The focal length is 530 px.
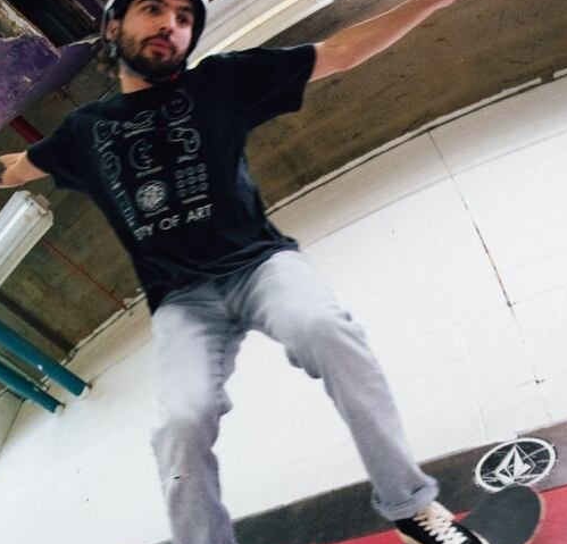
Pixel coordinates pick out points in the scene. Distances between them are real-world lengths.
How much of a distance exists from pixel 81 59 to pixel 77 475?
264 cm

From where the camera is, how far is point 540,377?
6.38 feet

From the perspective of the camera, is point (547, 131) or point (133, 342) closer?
point (547, 131)

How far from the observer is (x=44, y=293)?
14.7 ft

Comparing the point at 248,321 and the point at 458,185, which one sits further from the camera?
the point at 458,185

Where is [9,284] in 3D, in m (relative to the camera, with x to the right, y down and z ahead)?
(-2.23, 0.12, 4.42)

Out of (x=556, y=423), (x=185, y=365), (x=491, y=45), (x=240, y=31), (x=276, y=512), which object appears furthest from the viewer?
(x=491, y=45)

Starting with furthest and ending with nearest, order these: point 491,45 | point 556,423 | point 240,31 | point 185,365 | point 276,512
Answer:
point 491,45
point 240,31
point 276,512
point 556,423
point 185,365

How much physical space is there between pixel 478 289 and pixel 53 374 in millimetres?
3237

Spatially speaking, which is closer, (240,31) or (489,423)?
(489,423)

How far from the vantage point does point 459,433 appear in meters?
1.94

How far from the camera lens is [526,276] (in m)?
2.39

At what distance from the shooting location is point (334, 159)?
4.31 m

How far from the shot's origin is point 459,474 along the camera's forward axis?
5.65 ft

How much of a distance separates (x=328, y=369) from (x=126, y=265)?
3619mm

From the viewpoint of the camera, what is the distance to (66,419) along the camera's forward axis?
410cm

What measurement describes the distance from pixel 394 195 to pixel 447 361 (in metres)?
1.64

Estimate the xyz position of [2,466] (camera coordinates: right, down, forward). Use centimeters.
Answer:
(-231, 161, 431)

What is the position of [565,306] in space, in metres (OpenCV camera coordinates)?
(1.18, 0.15, 2.16)

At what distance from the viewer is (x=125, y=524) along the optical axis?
2.74m

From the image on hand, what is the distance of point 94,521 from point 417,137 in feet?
11.2

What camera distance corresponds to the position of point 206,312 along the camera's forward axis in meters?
1.44

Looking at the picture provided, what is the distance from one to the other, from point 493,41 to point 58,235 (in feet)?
11.4
